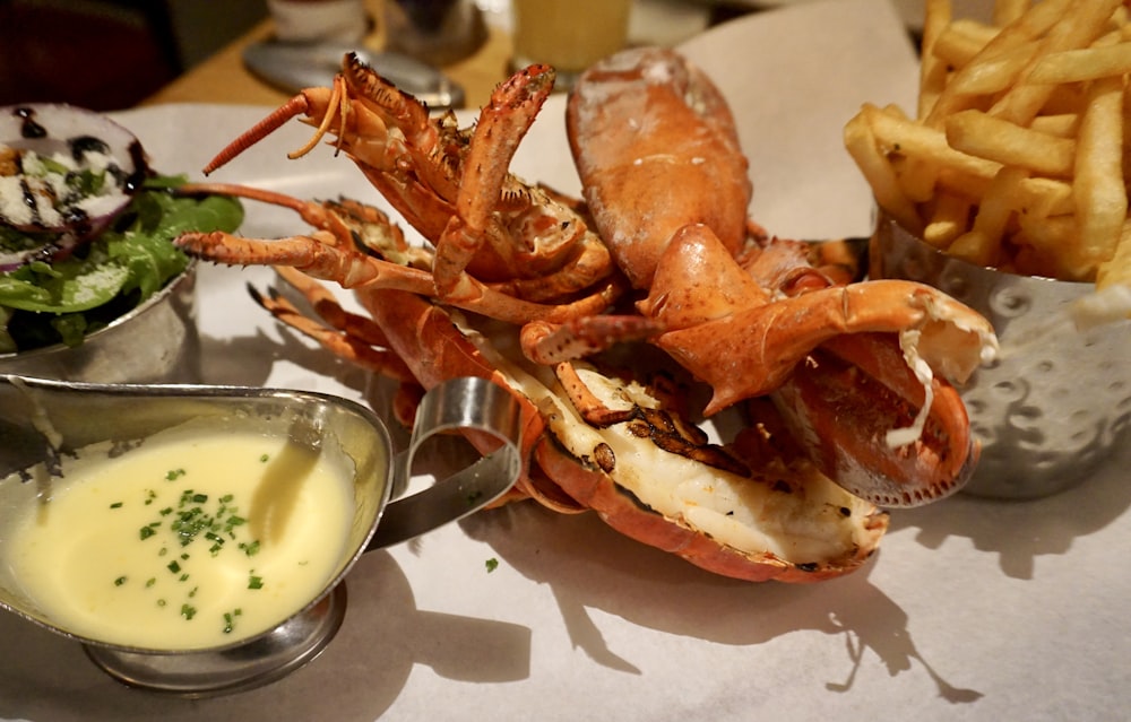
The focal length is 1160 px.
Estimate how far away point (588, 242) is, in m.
0.39
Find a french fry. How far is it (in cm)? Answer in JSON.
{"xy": [1101, 173], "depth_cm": 31.7}
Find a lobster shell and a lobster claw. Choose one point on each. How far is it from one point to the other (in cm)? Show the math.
Lobster shell: at (612, 493), depth ≈ 34.5 cm
Lobster claw: at (868, 417), depth ≈ 33.7 cm
Difference across the image ≈ 7.7 cm
Depth difference = 34.5 − 33.7 = 0.8 cm
Distance = √(difference across the image² + depth difference²) = √(7.7² + 0.8²) = 7.7 cm
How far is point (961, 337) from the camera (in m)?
0.30
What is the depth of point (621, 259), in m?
0.38
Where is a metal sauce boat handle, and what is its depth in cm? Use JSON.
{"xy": [465, 483], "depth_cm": 32.6}
